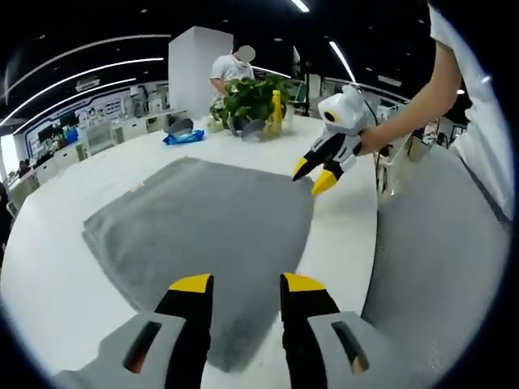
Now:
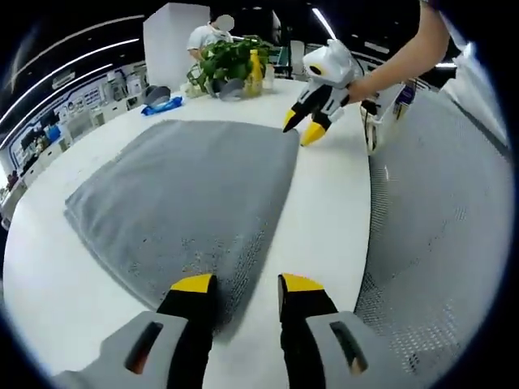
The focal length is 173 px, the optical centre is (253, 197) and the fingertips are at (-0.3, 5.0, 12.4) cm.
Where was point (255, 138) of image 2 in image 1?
[273, 192]
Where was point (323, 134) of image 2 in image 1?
[334, 183]
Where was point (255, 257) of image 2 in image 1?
[268, 306]
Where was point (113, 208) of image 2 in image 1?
[134, 241]
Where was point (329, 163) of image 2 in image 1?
[340, 220]
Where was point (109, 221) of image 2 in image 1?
[132, 256]
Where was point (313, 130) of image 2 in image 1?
[324, 177]
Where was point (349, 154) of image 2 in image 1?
[359, 210]
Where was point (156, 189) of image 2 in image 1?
[175, 229]
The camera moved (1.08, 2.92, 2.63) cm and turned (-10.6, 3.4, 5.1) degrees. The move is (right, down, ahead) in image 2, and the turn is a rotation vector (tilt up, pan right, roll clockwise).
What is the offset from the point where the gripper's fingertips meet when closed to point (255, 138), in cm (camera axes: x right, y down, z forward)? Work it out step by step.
Same point in image 1: (273, 192)
Lens distortion: too large to triangulate
Depth by eye ~ 29.6 cm
Right of the camera ~ 0.3 cm
Down from the camera ~ -10.5 cm
Offset = (right, down, depth) - fingertips = (0.3, -10.5, 29.6) - (-0.3, 5.0, 12.4) = (0.6, -15.5, 17.2) cm
If I closed now, would that point be between the fingertips? no
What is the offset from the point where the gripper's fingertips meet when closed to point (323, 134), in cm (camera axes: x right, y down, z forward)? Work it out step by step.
Same point in image 1: (334, 183)
Lens distortion: too large to triangulate
Depth by eye ~ 26.2 cm
Right of the camera ~ 11.9 cm
Down from the camera ~ -10.8 cm
Offset = (right, down, depth) - fingertips = (11.9, -10.8, 26.2) - (-0.3, 5.0, 12.4) = (12.2, -15.8, 13.8) cm
If I closed now, would that point be between the fingertips? no
